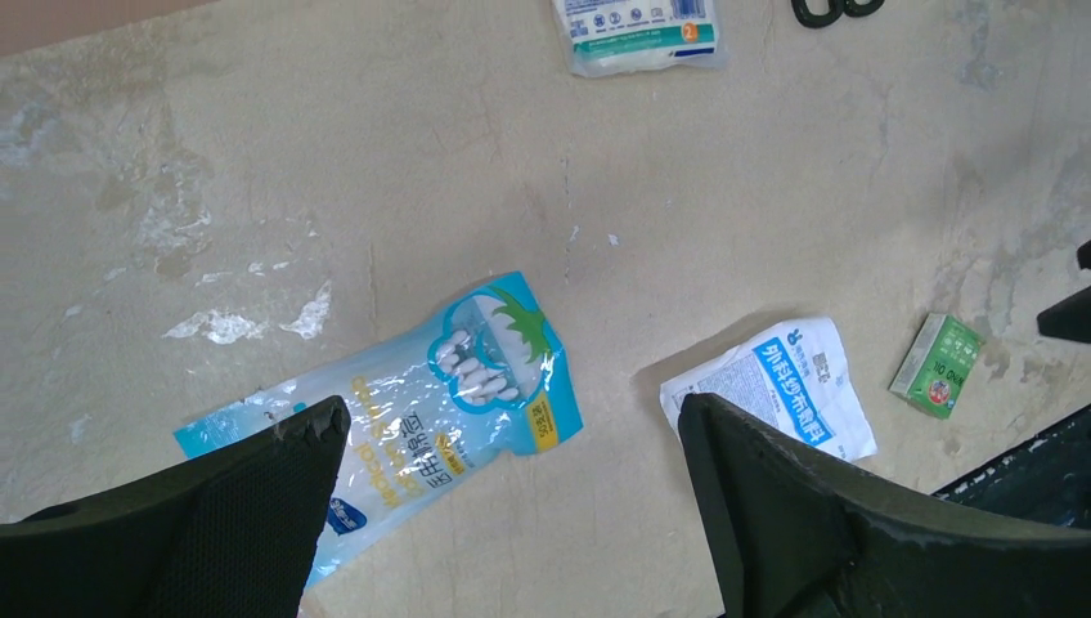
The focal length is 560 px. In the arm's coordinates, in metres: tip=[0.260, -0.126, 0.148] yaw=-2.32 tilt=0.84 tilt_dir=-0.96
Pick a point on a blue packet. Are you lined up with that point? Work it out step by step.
Blue packet: pixel (456, 393)
Going straight down, the gripper lands at: (479, 363)
Offset right in the picture ≈ -0.011 m
Offset up in the picture ≈ -0.013 m
Picture right, in the arm's axes = (cos(yaw), sin(yaw)) = (cos(-2.32), sin(-2.32)) = (-0.681, -0.732)
Picture up, in the arm's axes = (-sin(yaw), cos(yaw)) = (0.732, -0.681)
Move = offset right × picture right + offset up × picture up = -0.011 × (-0.681, -0.732) + (-0.013) × (0.732, -0.681) = (-0.002, 0.017) m
Target = tip + move = (0.260, -0.126) + (-0.002, 0.017) = (0.258, -0.109) m
Distance to move = √((-0.002)² + 0.017²) = 0.017 m
Lined up (within 0.02 m)? 0.017 < 0.02, so yes
